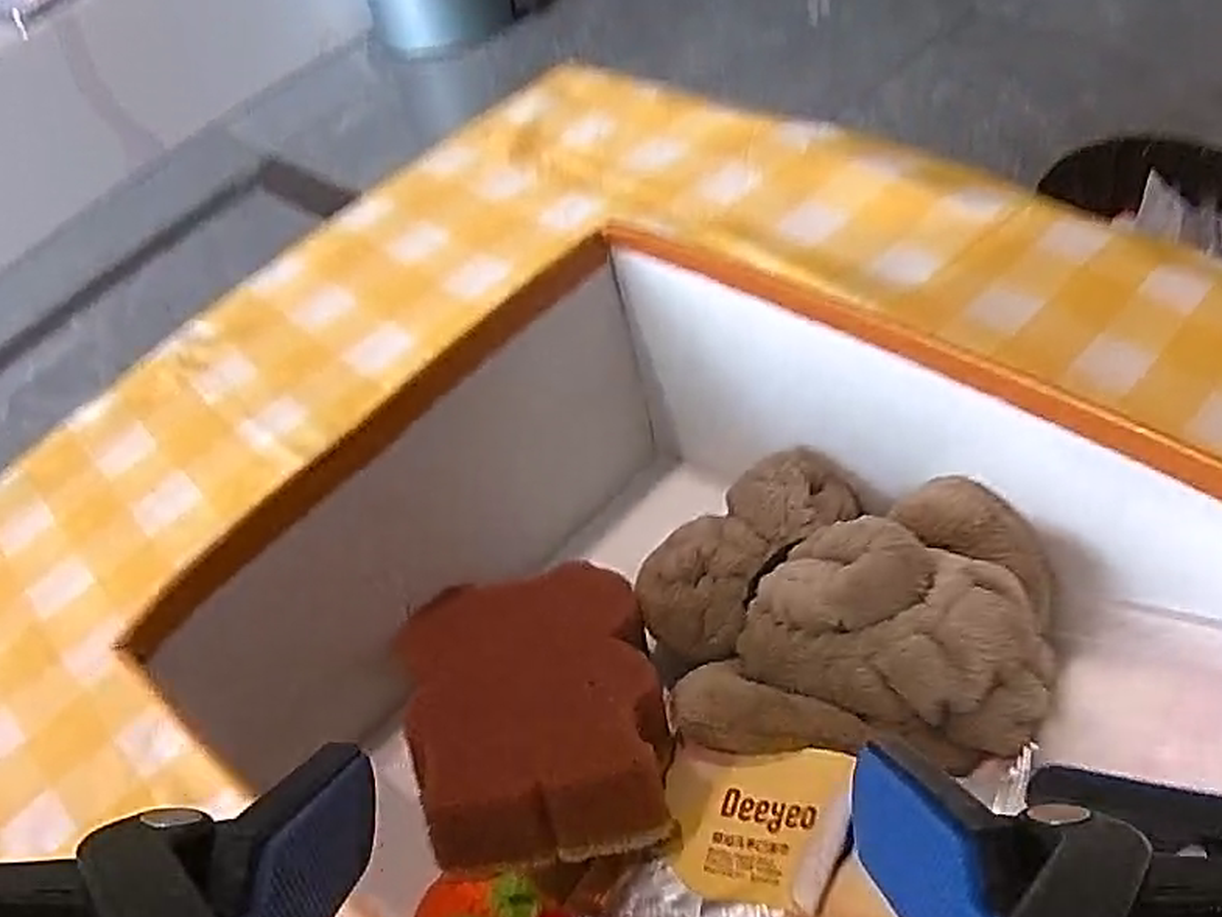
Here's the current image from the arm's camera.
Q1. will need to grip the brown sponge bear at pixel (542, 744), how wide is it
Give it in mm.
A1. My estimate is 70 mm.

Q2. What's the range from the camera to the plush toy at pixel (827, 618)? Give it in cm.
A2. It's roughly 31.4 cm from the lens.

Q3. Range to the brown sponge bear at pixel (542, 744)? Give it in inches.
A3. It's 11.8 in away.

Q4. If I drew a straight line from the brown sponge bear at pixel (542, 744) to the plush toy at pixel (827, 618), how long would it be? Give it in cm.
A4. Around 8.4 cm.

